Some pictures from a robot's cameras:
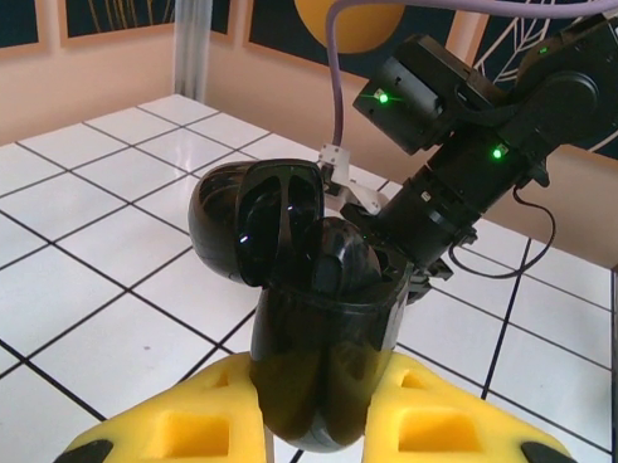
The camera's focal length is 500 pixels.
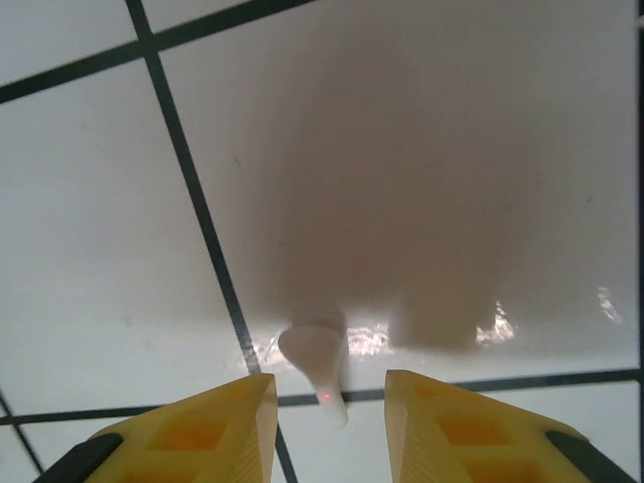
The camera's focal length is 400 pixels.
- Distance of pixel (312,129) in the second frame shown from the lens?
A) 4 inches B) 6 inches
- A)
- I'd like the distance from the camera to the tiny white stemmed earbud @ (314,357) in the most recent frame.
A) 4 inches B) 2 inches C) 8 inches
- A)
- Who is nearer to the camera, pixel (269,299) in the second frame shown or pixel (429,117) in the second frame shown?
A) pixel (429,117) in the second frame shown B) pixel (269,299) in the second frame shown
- A)
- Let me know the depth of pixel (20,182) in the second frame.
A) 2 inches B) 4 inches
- B)
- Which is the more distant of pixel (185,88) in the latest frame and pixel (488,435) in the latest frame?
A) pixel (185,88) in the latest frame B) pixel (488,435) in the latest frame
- A)
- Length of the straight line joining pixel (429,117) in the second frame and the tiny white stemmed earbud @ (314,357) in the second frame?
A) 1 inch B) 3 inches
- B)
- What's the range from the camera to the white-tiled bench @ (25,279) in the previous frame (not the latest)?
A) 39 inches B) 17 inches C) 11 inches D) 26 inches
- B)
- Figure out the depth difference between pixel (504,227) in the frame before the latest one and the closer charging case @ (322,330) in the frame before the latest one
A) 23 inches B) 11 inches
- A)
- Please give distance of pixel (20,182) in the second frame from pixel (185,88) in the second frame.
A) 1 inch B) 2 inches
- B)
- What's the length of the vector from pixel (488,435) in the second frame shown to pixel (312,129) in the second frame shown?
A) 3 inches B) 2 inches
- A)
